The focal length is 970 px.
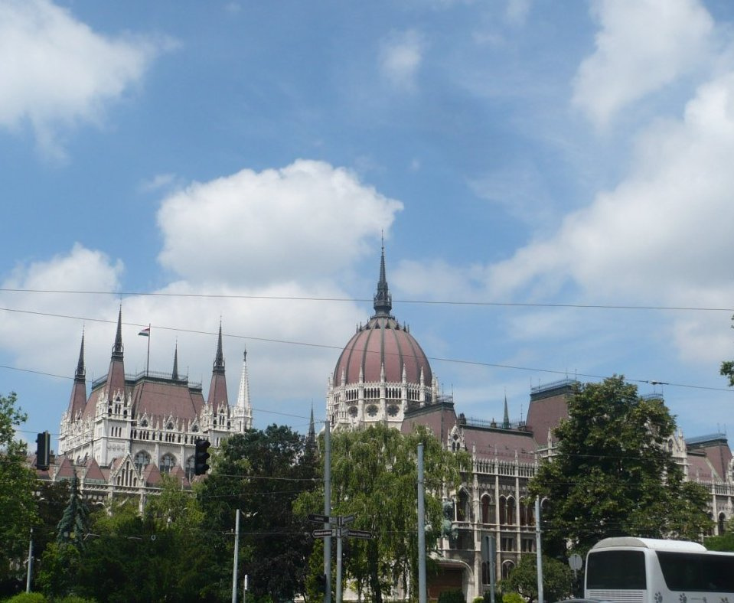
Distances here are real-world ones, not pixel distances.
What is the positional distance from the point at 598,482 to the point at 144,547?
2626 cm

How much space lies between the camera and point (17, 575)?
74.8 metres

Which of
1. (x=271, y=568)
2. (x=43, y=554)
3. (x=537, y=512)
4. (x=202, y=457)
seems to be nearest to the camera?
(x=202, y=457)

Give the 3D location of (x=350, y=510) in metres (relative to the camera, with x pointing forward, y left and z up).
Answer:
(48.81, 0.85, -10.53)

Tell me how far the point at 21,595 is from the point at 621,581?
1035 inches

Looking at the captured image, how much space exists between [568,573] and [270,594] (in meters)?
21.7

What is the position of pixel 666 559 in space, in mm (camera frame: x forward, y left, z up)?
(30453, -9429, -8139)

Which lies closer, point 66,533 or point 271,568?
point 271,568

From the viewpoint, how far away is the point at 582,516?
183 ft

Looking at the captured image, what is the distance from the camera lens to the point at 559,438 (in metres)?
59.4

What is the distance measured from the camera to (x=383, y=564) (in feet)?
163

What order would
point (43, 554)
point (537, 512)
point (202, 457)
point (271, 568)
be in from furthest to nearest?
point (43, 554) → point (271, 568) → point (537, 512) → point (202, 457)

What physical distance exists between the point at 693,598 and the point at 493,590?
6.40m

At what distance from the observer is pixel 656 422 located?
5788cm

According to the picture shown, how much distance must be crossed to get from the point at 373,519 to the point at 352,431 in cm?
584

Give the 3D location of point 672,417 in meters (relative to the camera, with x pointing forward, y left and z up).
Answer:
(58.75, -18.56, -7.05)

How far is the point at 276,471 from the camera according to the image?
55.5m

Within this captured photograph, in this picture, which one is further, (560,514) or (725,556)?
(560,514)

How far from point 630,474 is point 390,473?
1524 cm

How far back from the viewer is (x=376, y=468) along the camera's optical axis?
50.8 m

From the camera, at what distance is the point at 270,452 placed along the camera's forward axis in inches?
2227

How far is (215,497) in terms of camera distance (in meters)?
57.7
